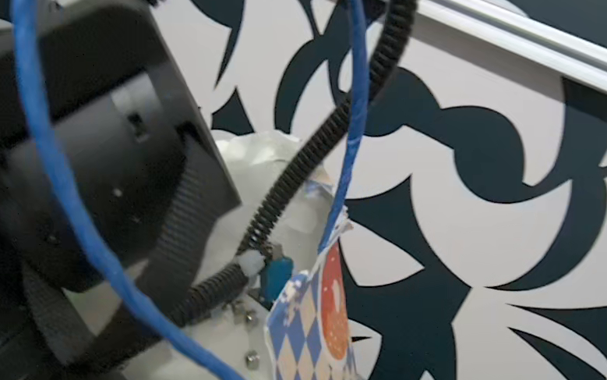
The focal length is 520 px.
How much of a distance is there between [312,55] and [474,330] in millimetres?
354

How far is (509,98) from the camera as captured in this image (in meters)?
0.549

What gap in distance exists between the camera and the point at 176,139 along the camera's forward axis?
142mm

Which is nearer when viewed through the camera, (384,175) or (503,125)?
(503,125)

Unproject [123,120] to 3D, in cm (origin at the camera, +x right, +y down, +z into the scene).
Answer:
(-4.7, -1.6, 14.0)

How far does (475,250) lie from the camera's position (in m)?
0.575

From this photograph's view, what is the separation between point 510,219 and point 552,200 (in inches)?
1.70

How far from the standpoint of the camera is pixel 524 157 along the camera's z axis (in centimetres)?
54.6

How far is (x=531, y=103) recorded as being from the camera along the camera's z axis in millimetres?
540

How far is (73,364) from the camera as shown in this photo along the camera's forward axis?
157mm

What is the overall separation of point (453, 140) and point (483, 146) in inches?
1.24

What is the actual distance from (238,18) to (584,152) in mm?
425

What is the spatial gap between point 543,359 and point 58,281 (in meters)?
0.540

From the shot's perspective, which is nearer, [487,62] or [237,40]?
[487,62]

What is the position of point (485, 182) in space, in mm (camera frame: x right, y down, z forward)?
(193, -4, 566)

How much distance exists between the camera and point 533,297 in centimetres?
54.9

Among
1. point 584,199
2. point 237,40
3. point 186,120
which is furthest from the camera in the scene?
point 237,40

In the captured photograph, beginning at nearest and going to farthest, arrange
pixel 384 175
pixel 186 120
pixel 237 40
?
pixel 186 120, pixel 384 175, pixel 237 40

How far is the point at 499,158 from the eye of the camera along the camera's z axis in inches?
21.95

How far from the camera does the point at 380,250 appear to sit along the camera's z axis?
2.051 ft

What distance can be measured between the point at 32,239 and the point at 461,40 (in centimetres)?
51.0

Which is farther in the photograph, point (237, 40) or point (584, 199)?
point (237, 40)

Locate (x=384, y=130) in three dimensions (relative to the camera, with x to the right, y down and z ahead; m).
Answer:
(0.091, -0.058, 0.613)
